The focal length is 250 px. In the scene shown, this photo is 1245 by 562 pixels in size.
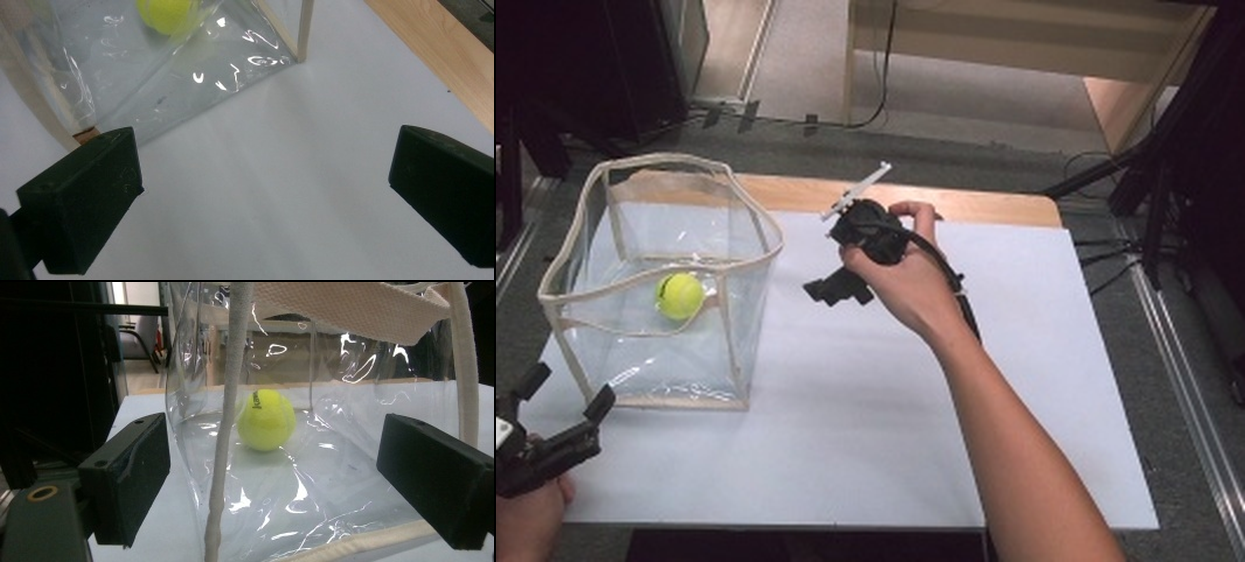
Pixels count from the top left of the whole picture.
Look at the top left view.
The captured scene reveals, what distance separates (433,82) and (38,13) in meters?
0.457

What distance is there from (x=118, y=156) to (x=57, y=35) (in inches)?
12.57

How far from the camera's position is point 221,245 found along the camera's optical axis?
22.9 cm

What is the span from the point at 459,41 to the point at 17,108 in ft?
1.661

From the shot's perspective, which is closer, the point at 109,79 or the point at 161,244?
the point at 161,244

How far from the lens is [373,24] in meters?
0.291

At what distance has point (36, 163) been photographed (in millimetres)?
252

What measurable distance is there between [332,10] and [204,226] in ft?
0.918

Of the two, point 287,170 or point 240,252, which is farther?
point 287,170

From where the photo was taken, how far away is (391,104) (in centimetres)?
26.4

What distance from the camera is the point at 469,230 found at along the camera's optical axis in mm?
65

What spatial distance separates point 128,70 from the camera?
0.283m

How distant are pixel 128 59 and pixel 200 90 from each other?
9.6 centimetres

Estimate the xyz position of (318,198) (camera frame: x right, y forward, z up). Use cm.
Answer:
(6.9, 24.0, -5.4)

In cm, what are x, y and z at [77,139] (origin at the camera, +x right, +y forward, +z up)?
(-13.5, 20.2, 0.1)

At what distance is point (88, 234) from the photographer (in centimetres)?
6.3

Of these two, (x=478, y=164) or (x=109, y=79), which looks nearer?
(x=478, y=164)

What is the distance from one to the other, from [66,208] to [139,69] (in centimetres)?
25.8

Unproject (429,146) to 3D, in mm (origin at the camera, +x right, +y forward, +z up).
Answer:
(55, 75, -2)

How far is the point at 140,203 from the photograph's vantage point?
0.788 feet

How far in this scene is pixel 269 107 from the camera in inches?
10.48

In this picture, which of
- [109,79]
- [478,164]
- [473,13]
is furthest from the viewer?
[473,13]

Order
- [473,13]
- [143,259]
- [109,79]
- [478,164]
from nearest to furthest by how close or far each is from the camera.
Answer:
[478,164]
[143,259]
[109,79]
[473,13]
